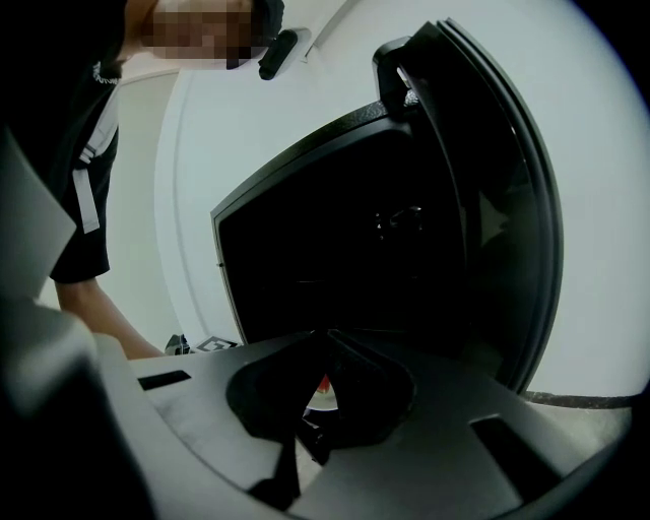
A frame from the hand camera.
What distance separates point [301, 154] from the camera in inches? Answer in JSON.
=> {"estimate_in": 5.2}
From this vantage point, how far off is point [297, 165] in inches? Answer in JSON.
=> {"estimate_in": 5.4}
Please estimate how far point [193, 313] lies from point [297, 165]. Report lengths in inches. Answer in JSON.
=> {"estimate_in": 27.4}
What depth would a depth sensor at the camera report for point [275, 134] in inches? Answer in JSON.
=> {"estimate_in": 23.3}
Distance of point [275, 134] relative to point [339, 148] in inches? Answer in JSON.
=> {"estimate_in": 28.5}
